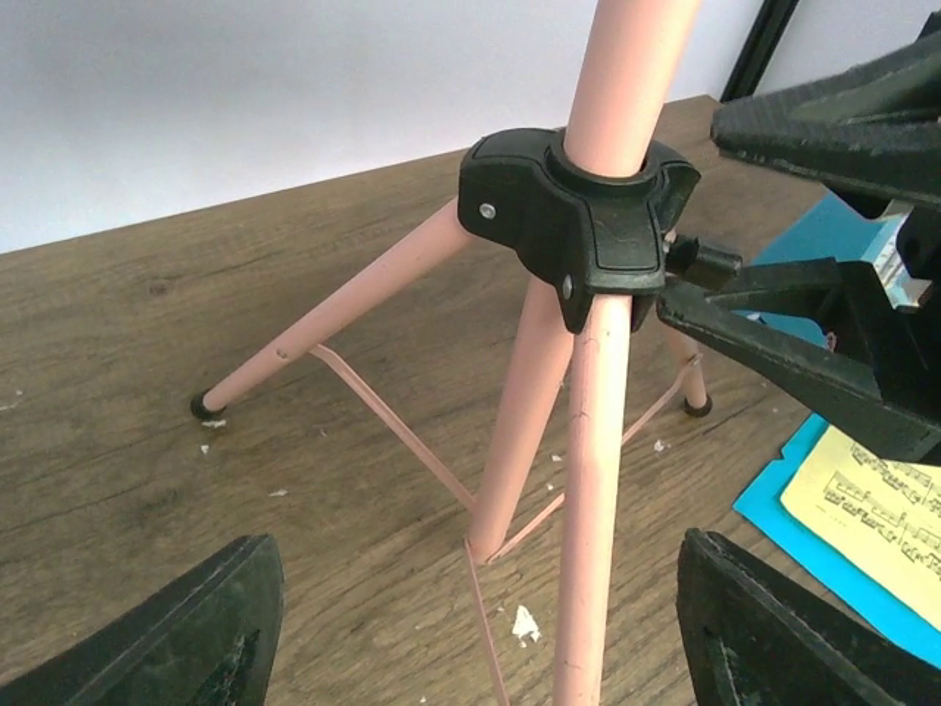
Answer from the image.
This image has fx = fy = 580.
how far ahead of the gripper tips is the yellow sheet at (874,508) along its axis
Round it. about 0.24 m
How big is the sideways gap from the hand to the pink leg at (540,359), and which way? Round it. right 0.02 m
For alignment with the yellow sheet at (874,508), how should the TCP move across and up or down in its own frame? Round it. right 0.27 m and down 0.19 m
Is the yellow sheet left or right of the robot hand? right
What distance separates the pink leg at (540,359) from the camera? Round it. about 0.19 m
